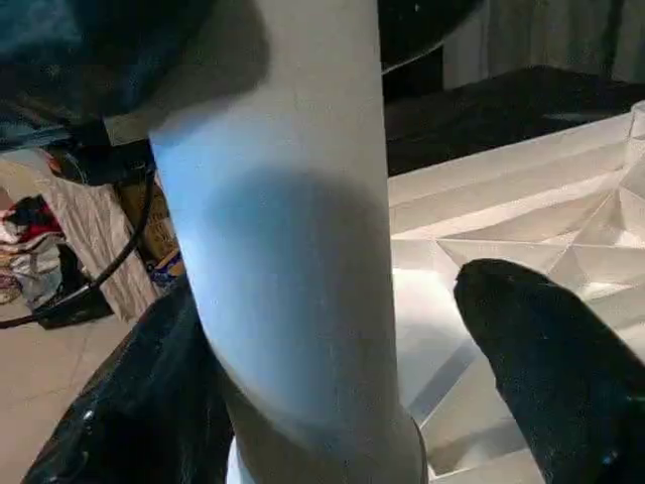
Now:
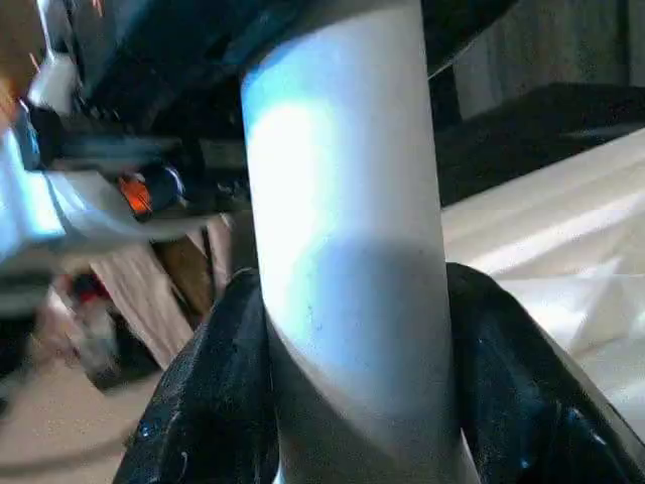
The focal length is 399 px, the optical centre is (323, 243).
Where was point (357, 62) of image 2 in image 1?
out of view
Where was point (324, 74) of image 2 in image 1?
out of view
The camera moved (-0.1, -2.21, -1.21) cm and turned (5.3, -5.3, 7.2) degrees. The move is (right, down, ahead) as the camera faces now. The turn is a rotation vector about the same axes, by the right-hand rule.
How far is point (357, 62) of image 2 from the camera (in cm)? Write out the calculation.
Same point in image 1: out of view, so can't triangulate
Depth ≈ 7.2 cm
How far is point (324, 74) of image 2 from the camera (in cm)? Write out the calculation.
Same point in image 1: out of view, so can't triangulate
Depth ≈ 7.4 cm
